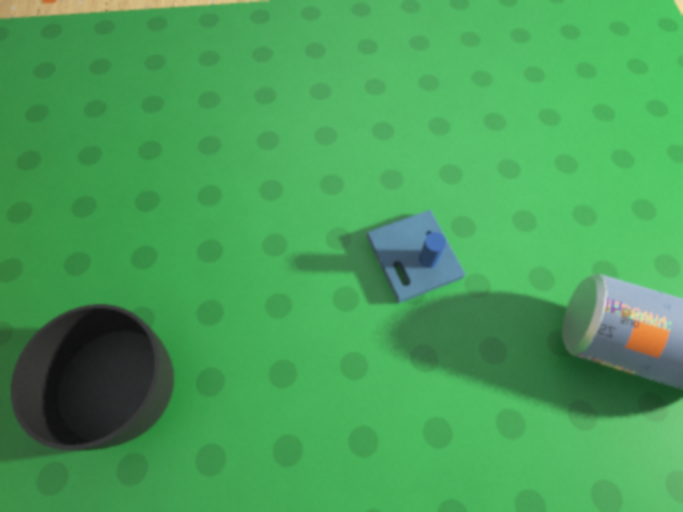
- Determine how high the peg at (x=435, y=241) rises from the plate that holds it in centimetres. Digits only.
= 3.5
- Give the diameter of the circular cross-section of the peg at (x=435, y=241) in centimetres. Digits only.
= 1.7
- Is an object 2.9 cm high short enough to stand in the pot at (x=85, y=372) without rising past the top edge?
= Yes.
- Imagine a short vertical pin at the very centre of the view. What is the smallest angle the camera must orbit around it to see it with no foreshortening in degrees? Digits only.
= 66
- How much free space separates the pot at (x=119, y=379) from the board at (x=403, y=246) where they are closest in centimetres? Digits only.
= 18.7
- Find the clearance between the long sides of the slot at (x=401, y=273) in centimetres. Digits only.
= 0.8
